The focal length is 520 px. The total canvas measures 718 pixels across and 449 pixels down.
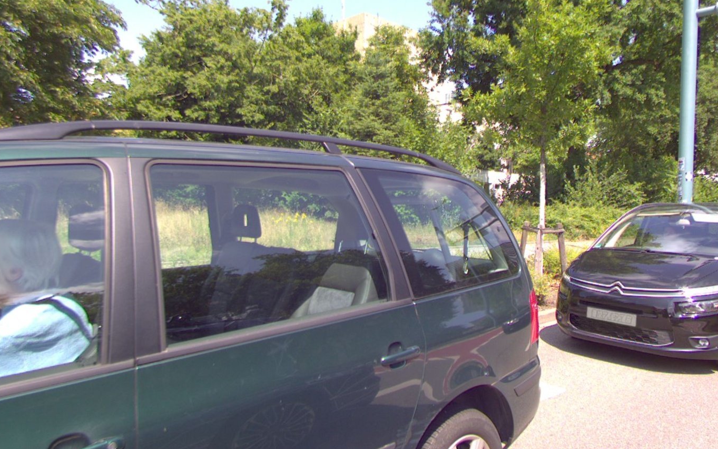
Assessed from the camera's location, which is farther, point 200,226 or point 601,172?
point 601,172

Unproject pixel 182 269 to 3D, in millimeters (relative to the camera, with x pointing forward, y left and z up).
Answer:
(3058, 1030, -249)

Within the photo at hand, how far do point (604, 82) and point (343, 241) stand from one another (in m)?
23.6

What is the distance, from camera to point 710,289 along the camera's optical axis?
4878mm

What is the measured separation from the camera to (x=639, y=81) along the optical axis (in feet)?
75.5

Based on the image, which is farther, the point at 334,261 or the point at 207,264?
the point at 334,261

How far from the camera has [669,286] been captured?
4.90 m

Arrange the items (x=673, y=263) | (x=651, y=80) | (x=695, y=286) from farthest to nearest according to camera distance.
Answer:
1. (x=651, y=80)
2. (x=673, y=263)
3. (x=695, y=286)

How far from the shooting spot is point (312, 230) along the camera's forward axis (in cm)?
223

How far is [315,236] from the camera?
214 centimetres

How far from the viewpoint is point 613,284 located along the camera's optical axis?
5191 millimetres

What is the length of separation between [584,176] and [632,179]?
2.78 meters

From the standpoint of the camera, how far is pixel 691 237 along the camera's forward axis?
7447 mm

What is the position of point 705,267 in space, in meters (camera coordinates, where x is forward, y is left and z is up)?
(5.02, -3.34, -0.40)

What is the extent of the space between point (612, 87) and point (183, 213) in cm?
2576

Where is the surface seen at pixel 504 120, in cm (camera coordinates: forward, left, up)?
(875, -246, 169)

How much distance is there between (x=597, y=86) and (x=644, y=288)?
21197mm

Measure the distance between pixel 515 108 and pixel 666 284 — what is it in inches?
174

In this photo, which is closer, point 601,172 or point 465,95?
point 465,95

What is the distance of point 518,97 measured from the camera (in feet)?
28.4

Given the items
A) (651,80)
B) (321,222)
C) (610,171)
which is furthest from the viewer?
(610,171)

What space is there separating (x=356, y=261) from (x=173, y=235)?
2178 mm

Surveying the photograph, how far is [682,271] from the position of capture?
5.02m
